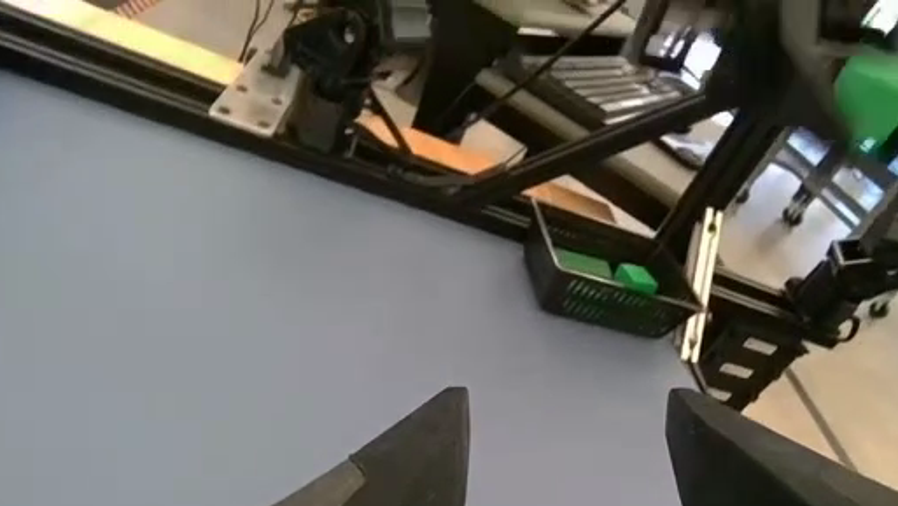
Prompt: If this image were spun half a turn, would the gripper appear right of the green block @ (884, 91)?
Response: yes

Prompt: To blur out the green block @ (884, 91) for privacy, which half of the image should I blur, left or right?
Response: right

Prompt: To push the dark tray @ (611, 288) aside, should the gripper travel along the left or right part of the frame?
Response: right

